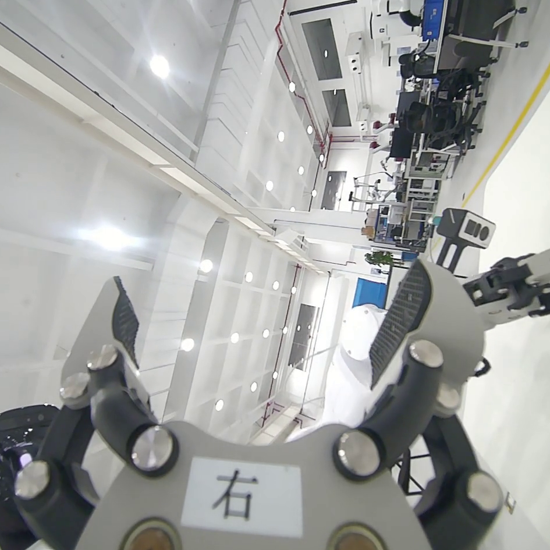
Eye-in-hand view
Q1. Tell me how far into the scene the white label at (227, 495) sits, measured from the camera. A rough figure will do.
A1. 2 inches.

